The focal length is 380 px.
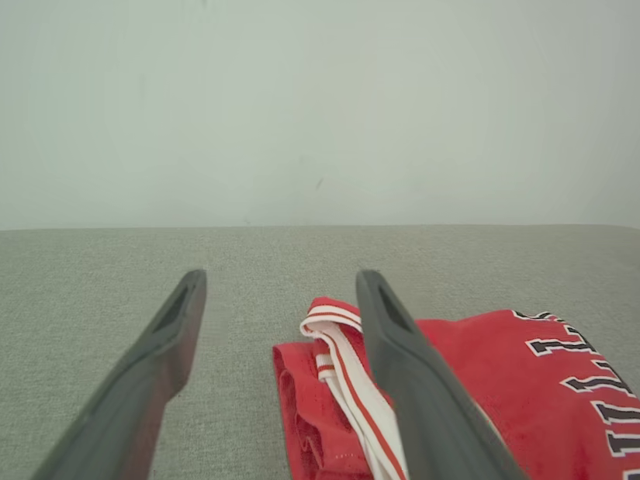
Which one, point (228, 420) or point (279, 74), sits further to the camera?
point (279, 74)

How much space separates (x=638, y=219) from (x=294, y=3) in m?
0.842

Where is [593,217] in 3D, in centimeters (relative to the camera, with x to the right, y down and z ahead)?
(55.1, -4.6, 82.2)

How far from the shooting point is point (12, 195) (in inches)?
19.18

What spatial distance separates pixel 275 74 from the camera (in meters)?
0.527

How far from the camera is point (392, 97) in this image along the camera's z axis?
1.942 ft

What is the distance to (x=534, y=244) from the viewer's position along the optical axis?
48.7 centimetres

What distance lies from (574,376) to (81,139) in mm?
582

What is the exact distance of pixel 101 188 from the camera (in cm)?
52.0

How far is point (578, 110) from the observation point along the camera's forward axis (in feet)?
2.291

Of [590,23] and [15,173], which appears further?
[590,23]

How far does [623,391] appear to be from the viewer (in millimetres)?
230

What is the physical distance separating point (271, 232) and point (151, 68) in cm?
28.0

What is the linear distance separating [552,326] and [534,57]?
53.6cm

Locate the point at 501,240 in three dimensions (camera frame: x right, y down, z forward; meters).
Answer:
(0.219, 0.000, 0.490)

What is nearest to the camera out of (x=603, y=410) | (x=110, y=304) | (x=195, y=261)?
(x=603, y=410)

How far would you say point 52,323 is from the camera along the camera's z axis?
0.248 m

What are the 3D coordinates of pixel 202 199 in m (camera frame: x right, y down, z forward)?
(-0.185, -0.063, 0.572)

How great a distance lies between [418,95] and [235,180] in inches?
12.25

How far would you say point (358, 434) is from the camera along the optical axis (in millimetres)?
185

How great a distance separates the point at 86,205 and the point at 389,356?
576mm

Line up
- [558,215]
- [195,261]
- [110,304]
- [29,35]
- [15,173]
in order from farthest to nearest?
[558,215] > [15,173] > [29,35] > [195,261] > [110,304]
